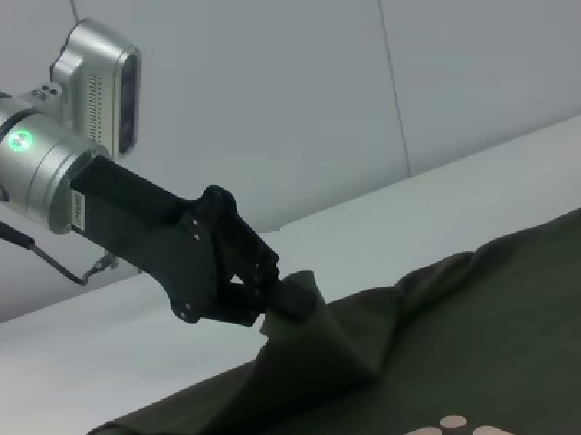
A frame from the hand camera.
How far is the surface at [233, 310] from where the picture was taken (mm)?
511
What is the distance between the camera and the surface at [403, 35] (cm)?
113
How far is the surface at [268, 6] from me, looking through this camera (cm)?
102
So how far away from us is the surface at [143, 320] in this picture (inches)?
31
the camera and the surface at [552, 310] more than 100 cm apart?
no
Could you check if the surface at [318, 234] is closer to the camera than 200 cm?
yes
